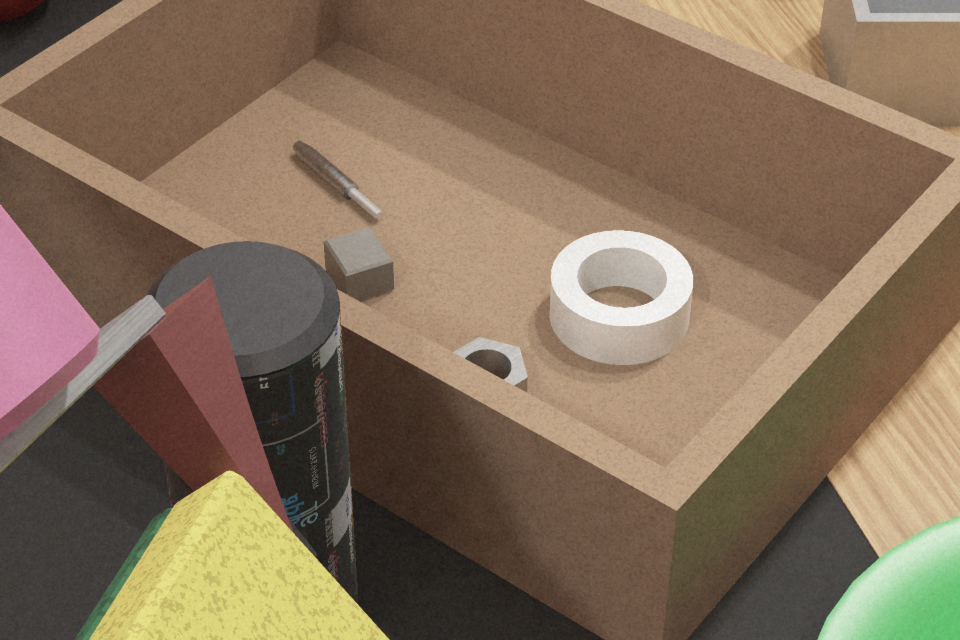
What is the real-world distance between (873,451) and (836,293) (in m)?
0.078

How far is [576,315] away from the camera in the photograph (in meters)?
0.679

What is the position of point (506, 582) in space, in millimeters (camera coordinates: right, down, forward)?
(8, 84, 621)

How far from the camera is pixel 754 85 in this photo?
69.5 cm

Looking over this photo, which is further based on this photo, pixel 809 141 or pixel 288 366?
pixel 809 141

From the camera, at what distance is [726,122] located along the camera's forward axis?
2.342 feet

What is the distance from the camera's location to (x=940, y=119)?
2.589ft

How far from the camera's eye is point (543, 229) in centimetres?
74.0

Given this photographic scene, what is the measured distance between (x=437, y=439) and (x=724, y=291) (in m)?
0.162

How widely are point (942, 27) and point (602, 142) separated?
0.139 m

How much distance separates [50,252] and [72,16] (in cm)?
19.3

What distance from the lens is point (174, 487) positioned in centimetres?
55.1

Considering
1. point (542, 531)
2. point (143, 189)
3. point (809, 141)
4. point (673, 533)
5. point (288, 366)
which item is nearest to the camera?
point (288, 366)

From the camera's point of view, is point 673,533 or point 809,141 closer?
point 673,533

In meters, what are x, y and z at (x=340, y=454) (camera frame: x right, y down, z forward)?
(-0.039, 0.038, 0.550)

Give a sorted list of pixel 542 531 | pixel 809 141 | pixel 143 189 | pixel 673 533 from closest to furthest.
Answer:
1. pixel 673 533
2. pixel 542 531
3. pixel 143 189
4. pixel 809 141

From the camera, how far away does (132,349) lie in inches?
16.12

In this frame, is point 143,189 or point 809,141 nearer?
point 143,189

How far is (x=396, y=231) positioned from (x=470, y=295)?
1.79 inches

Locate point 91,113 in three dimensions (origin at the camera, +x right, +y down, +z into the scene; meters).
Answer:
(-0.143, -0.076, 0.718)

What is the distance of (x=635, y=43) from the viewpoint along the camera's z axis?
0.720 m

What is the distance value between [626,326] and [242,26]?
21.0 cm

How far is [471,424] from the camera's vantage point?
58.3 centimetres
